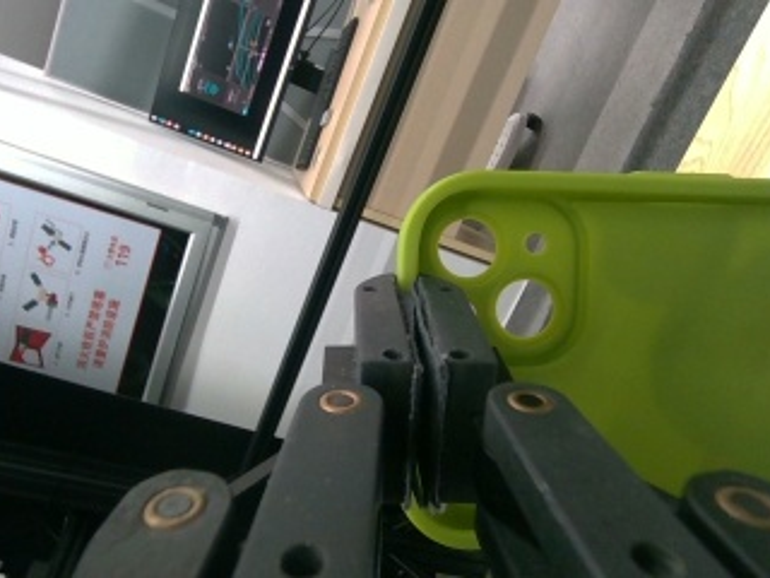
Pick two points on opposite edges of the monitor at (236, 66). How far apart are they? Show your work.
True size ≈ 36.1 cm
Edges: (168, 45), (285, 81)
Size in pixels = √((285 - 168)² + (81 - 45)²) = 122 px
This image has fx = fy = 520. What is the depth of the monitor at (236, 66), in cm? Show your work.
Depth = focal length × true size / size in pixels = 520 × 36.1 / 122 = 153.9 cm
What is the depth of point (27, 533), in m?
1.078
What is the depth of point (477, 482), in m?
0.077
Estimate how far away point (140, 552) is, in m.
0.049
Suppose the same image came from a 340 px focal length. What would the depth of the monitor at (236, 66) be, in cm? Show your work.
Depth = focal length × true size / size in pixels = 340 × 36.1 / 122 = 100.6 cm
